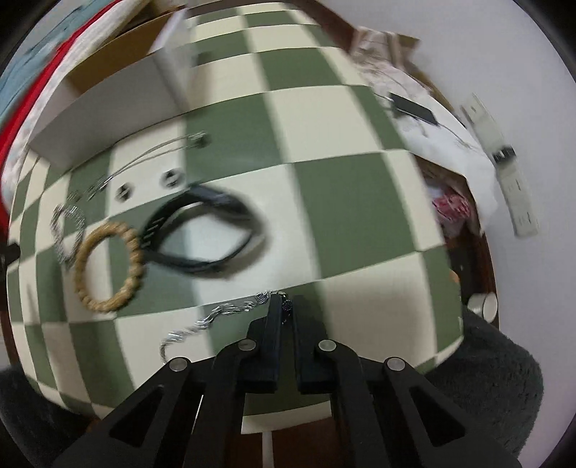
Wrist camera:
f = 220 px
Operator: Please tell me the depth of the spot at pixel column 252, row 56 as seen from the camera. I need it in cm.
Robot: 16.2
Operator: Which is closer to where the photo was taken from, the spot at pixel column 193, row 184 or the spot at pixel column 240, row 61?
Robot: spot at pixel column 193, row 184
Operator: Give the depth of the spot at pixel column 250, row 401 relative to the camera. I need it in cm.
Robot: 10.9
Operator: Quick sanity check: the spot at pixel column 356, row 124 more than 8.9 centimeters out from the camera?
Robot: yep
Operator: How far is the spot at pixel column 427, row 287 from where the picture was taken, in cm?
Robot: 12.5
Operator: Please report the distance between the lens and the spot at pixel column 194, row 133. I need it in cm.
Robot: 14.2
